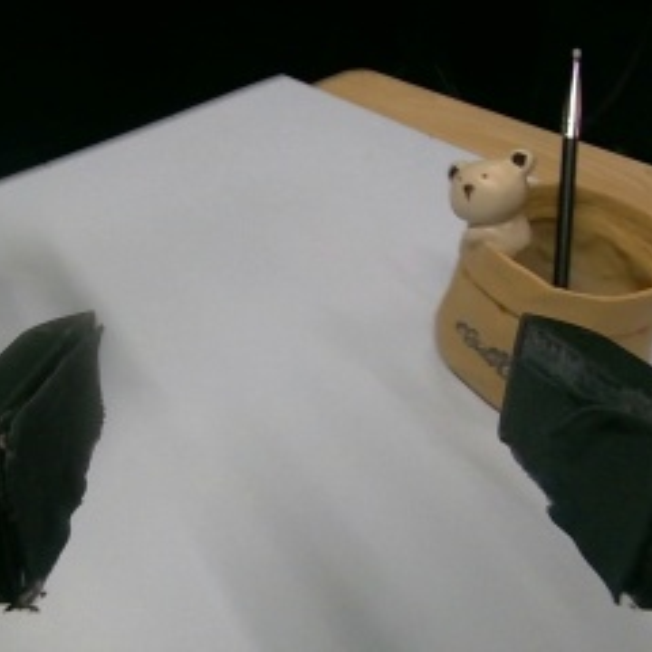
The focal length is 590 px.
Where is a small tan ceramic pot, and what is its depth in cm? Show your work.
Position in the image: (634, 256)
Endpoints: (472, 250), (649, 356)
Apparent span = sqrt((649 - 472)**2 + (356 - 250)**2) = 206 px
True span ~ 7.6 cm
Distance from the camera = focal length * true span / apparent span = 590 * 7.6 / 206 = 21.8 cm
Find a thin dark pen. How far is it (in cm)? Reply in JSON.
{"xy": [566, 188], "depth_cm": 22.7}
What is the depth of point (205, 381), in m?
0.294
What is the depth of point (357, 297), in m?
0.326
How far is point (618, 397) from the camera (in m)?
0.072
